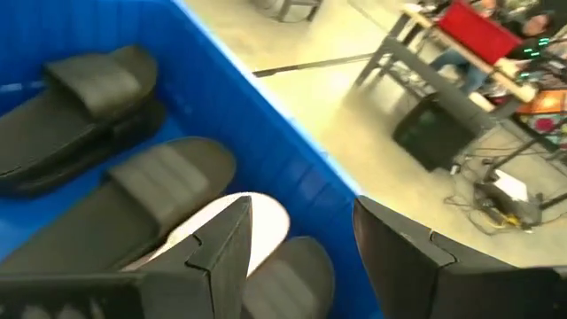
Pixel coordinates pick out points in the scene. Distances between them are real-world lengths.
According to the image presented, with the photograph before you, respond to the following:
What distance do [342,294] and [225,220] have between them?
1.162 feet

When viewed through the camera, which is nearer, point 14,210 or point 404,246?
point 404,246

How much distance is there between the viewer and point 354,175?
206.6cm

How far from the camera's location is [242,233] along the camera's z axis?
0.263ft

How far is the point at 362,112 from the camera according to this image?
2680 millimetres

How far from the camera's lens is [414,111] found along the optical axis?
245.4cm

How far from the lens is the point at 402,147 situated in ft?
8.499

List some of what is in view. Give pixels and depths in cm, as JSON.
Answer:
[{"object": "slides", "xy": [297, 248], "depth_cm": 34.8}]

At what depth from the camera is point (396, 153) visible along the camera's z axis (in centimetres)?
247.8

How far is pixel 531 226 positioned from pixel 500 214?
0.905 ft

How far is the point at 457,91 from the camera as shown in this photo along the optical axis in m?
2.373

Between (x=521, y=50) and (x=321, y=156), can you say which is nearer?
(x=321, y=156)

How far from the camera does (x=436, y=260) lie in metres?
0.063

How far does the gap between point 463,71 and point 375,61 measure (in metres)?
0.780

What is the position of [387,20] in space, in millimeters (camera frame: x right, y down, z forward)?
(1812, -2357, 4924)

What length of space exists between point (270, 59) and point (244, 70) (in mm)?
2289

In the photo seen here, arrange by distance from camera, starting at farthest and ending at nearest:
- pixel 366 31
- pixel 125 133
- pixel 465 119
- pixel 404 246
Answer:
pixel 366 31
pixel 465 119
pixel 125 133
pixel 404 246

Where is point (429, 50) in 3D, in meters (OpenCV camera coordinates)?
(1.472, -1.082, 2.867)
